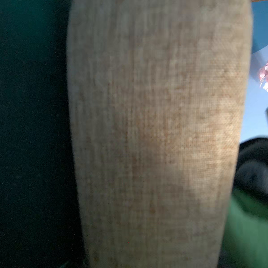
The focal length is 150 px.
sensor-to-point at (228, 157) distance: 5.4 centimeters
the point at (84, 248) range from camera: 7.8 centimeters
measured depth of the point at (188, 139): 5.2 centimeters
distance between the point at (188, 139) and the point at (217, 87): 2.0 centimeters
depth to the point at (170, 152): 5.3 centimeters
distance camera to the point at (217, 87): 4.9 centimeters
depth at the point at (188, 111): 5.0 centimeters
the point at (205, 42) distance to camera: 4.8 centimeters
